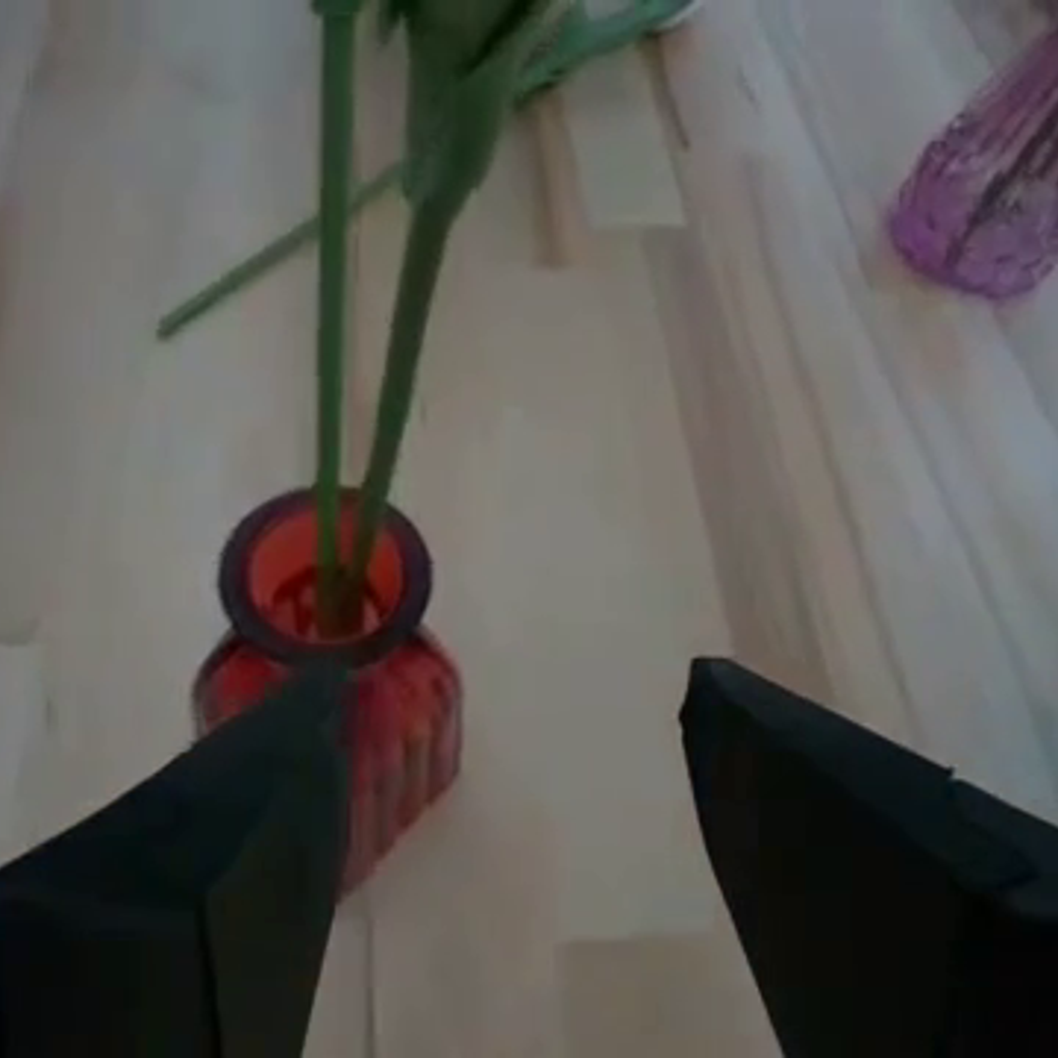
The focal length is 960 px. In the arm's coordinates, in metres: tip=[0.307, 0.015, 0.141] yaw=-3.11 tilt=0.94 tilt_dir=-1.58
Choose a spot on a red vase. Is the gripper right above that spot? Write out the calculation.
Red vase: at (401, 733)
Going straight down, the gripper lands at: (443, 942)
Offset right in the image ≈ -0.013 m
Offset up in the image ≈ 0.030 m
Image right, in the arm's axes = (cos(yaw), sin(yaw)) = (cos(-3.11), sin(-3.11)) = (-1.000, -0.032)
Image up, in the arm's axes = (-sin(yaw), cos(yaw)) = (0.032, -1.000)
Move = offset right × image right + offset up × image up = -0.013 × (-1.000, -0.032) + 0.030 × (0.032, -1.000) = (0.014, -0.030) m
Target = tip + move = (0.307, 0.015) + (0.014, -0.030) = (0.321, -0.015) m
Distance to move = √(0.014² + (-0.030)²) = 0.033 m
Lined up (within 0.02 m)? 0.033 ≥ 0.02, so no
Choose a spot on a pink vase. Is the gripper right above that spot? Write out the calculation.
Pink vase: at (1000, 195)
Going straight down, the gripper lands at: (443, 942)
Offset right in the image ≈ 0.206 m
Offset up in the image ≈ 0.258 m
Image right, in the arm's axes = (cos(yaw), sin(yaw)) = (cos(-3.11), sin(-3.11)) = (-1.000, -0.032)
Image up, in the arm's axes = (-sin(yaw), cos(yaw)) = (0.032, -1.000)
Move = offset right × image right + offset up × image up = 0.206 × (-1.000, -0.032) + 0.258 × (0.032, -1.000) = (-0.198, -0.265) m
Target = tip + move = (0.307, 0.015) + (-0.198, -0.265) = (0.109, -0.250) m
Distance to move = √((-0.198)² + (-0.265)²) = 0.331 m
Lined up (within 0.02 m)? 0.331 ≥ 0.02, so no
